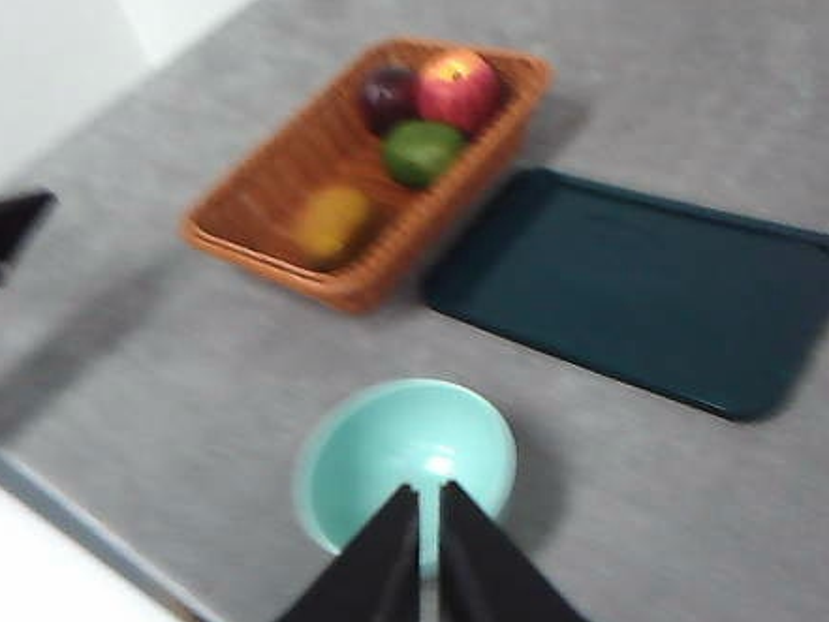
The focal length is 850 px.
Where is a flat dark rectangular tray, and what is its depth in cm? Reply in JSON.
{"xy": [641, 288], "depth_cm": 58.4}
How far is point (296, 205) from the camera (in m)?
0.729
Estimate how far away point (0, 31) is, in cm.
149.9
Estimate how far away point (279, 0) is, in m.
1.037
